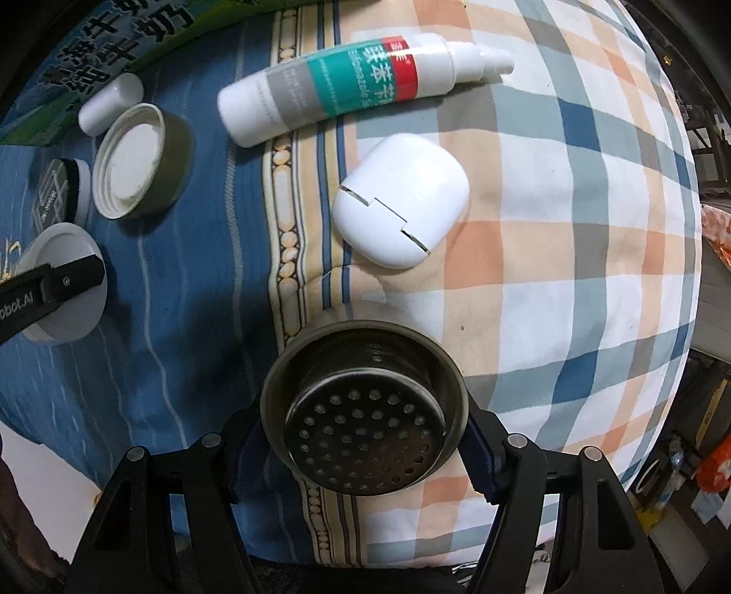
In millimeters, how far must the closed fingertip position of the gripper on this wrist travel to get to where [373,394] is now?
63

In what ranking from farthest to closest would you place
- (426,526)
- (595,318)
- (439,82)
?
1. (426,526)
2. (595,318)
3. (439,82)

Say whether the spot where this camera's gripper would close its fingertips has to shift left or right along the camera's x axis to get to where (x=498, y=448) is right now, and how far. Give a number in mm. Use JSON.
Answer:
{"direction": "right", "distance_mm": 38}

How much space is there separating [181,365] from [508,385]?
0.16m

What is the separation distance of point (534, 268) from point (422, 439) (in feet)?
0.27

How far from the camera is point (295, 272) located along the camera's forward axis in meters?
0.11

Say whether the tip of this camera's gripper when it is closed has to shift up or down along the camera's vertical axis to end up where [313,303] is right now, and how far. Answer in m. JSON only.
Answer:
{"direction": "up", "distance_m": 0.039}

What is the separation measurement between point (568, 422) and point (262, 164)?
198 mm

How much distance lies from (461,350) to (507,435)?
0.04 m

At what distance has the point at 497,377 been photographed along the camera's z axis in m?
0.11

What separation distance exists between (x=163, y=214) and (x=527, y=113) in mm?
173

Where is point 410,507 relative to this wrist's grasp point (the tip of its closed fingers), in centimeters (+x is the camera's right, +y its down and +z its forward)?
(2.6, 7.9, 0.4)

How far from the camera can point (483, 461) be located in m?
0.07

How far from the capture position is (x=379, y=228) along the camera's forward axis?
0.09m

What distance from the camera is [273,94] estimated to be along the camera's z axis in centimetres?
7.3

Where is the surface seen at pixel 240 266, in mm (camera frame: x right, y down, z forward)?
(-51, -18, 108)

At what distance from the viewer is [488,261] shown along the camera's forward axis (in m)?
0.10

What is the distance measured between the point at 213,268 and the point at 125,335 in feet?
0.27

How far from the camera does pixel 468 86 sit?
0.09 meters

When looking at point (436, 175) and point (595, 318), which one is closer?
point (436, 175)

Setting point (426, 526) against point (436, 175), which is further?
point (426, 526)

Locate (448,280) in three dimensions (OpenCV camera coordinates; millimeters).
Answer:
(33, -11, 105)

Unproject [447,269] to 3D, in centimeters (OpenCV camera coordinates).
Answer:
(3.2, -1.5, 10.4)

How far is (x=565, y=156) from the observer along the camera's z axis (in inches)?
3.46

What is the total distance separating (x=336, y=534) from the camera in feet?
0.47

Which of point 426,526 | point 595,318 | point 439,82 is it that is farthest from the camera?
point 426,526

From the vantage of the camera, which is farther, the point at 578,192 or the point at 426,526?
the point at 426,526
